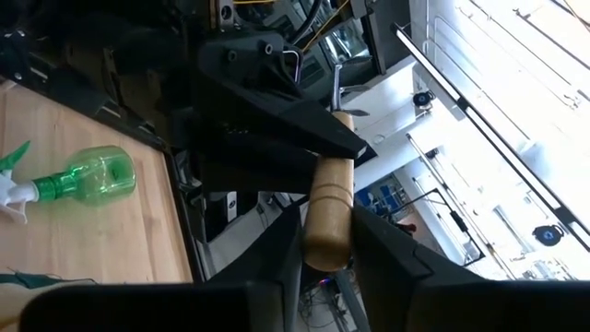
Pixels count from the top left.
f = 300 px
### Tell me the distance from the viewpoint to the spot at (434, 107).
about 4.82 m

### Is it the spot at (566, 180) or the spot at (5, 301) that's farther from the camera?
the spot at (566, 180)

### i need the depth for the spot at (194, 69)
about 0.12 m

### Judging from the image, how far is the spot at (524, 64) from the spot at (49, 281)?
about 4.02 m

### Which sits closer to the camera, the spot at (508, 61) or the spot at (49, 281), in this frame?
the spot at (49, 281)

### Between the spot at (5, 301) and the spot at (434, 107), how far is it?
about 5.29 m

### What's the range from the camera to the spot at (524, 64)?
about 3.11 m

